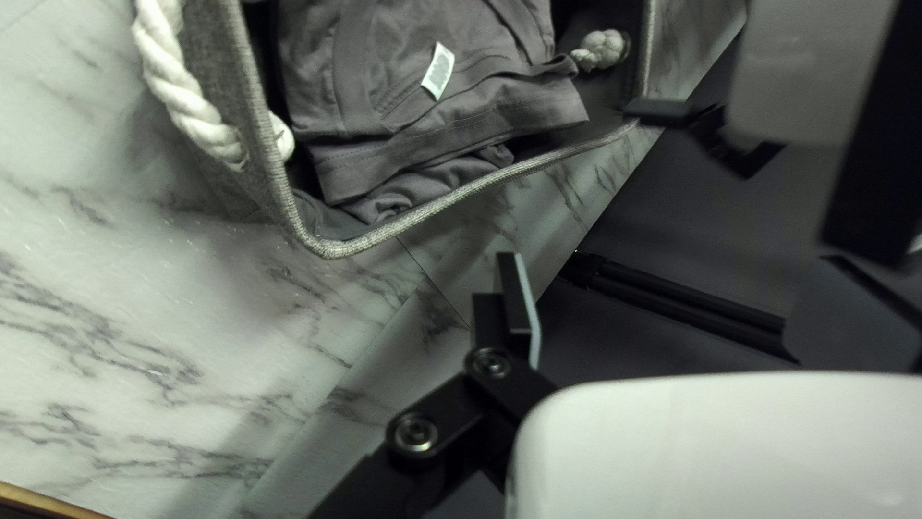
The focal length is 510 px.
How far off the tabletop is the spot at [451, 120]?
6.8 centimeters
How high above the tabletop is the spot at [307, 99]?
4.5 centimeters
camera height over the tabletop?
33.6 centimeters
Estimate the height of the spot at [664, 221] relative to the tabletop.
5.9 centimeters
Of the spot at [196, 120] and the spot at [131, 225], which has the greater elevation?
The spot at [196, 120]
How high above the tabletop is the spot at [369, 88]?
5.8 centimeters
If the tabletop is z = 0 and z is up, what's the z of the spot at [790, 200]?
16.8 centimeters
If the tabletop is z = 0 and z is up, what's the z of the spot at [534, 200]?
0.0 centimeters
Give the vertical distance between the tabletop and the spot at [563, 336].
3.8 centimeters
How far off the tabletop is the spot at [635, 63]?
10.8 centimeters
